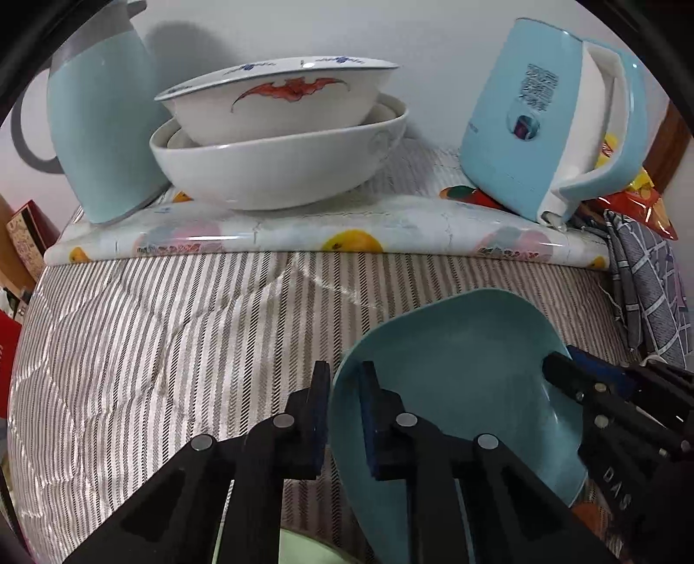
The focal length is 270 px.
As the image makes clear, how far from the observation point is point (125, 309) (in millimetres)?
145

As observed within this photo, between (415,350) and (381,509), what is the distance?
0.080 meters

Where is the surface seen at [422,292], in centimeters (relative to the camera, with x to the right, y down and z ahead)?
(5.0, -0.6, 16.2)

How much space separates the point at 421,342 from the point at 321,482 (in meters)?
0.086

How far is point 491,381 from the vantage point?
128mm

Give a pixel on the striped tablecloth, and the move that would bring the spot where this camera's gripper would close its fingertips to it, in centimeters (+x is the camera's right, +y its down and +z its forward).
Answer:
(173, 330), offset (-10.5, -1.7, 1.1)

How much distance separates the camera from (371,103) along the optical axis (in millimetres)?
142

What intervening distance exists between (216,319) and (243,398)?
0.051 metres

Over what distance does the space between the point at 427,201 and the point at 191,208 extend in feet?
0.590

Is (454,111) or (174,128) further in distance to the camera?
(454,111)

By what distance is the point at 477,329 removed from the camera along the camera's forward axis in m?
0.133

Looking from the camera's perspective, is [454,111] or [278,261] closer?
[278,261]

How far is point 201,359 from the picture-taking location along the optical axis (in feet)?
0.440

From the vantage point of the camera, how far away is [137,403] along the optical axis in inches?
4.58

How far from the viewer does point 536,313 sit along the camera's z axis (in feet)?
0.406

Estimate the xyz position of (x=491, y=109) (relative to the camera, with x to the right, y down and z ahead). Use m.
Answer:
(0.131, -0.170, 0.162)

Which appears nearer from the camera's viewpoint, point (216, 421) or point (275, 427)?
point (275, 427)

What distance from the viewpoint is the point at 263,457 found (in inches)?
2.39
